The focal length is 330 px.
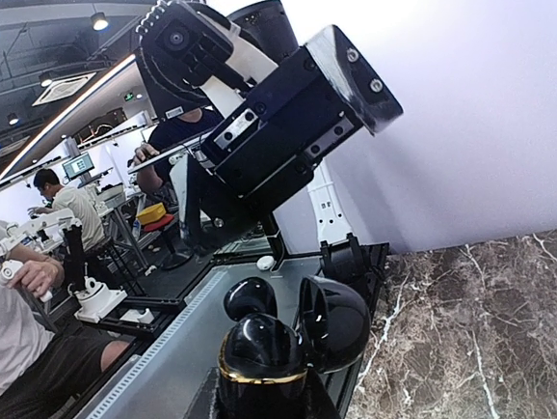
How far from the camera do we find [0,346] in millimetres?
645

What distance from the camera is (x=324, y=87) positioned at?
0.18 m

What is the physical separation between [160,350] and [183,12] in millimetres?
718

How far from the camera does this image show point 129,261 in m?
3.20

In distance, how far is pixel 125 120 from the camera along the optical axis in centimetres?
430.7

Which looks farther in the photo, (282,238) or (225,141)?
(282,238)

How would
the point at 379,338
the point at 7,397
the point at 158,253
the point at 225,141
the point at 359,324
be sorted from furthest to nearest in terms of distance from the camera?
the point at 158,253 > the point at 7,397 > the point at 379,338 > the point at 225,141 > the point at 359,324

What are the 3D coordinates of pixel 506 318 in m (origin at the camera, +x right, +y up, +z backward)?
(0.373, -0.173, -0.431)

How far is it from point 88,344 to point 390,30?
3.628ft

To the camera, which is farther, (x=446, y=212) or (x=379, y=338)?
(x=446, y=212)

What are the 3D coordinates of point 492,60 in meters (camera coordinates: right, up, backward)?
(0.434, 0.297, -0.522)

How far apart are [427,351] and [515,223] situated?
39.7 cm

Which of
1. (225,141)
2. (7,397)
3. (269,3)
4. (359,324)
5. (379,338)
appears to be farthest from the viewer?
(7,397)

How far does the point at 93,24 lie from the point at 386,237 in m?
4.00

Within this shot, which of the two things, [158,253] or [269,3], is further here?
[158,253]

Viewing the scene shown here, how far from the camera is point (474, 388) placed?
1.152ft

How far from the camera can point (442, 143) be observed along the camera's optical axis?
0.63m

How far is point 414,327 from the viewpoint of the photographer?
508mm

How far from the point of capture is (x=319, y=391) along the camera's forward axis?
0.250ft

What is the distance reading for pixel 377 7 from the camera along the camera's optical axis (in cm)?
56.7

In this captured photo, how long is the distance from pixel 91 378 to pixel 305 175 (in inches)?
36.08

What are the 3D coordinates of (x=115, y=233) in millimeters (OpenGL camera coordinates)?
(-1718, -247, -3182)

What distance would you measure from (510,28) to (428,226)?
47.6 cm
